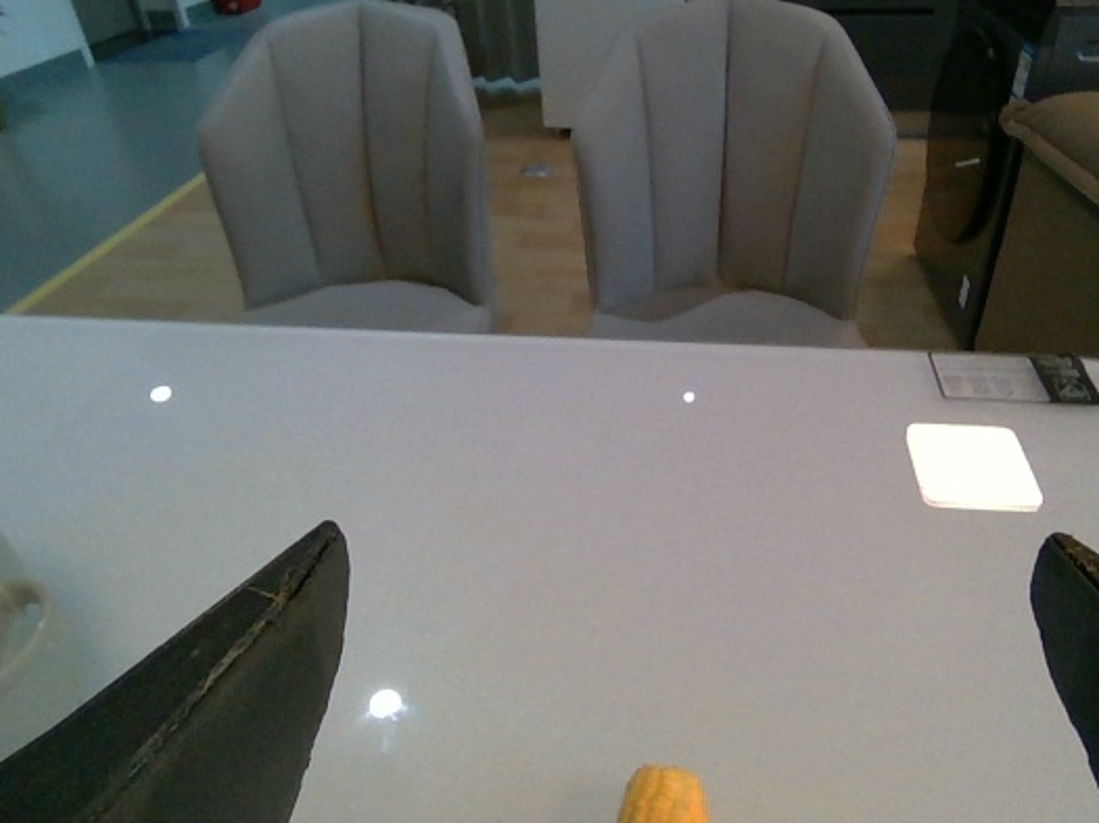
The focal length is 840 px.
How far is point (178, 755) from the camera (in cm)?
6.7
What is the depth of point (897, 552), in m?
0.57
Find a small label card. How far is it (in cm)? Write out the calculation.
Pixel: (966, 377)
Opposite edges: (936, 377), (1089, 380)
Span in pixels = sqrt((1089 - 936)^2 + (380 - 377)^2) = 153 px
True span ≈ 13.7 cm
Depth = focal length * true span / span in pixels = 840 * 13.7 / 153 = 75.2 cm
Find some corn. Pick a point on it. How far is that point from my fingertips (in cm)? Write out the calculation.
Where the fingertips would meet: pixel (686, 557), depth ≈ 10.0 cm
Corn: pixel (665, 815), depth ≈ 35.7 cm
Ahead = object depth - fingertip depth = 35.7 - 10.0 = 25.7 cm
Right of the fingertips ≈ 1.1 cm
Down from the fingertips ≈ 17.0 cm
Total distance = sqrt(ahead^2 + right^2 + down^2) = sqrt(25.7^2 + 1.1^2 + 17.0^2) = 30.8 cm
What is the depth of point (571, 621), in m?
0.52
